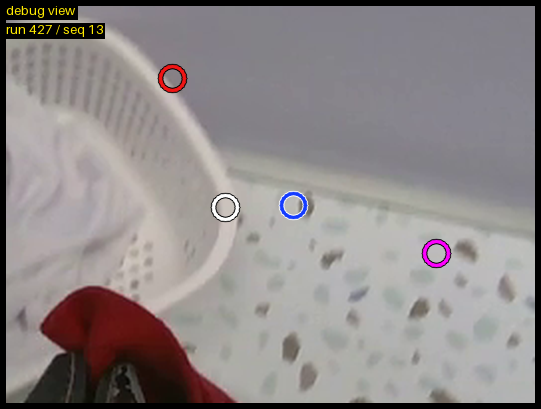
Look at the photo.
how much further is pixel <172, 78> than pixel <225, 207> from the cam 91 mm
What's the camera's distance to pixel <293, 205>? 616 mm
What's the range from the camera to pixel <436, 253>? 624 mm
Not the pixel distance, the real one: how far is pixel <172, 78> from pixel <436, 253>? 243 mm
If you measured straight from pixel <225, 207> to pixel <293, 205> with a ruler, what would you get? 127 mm
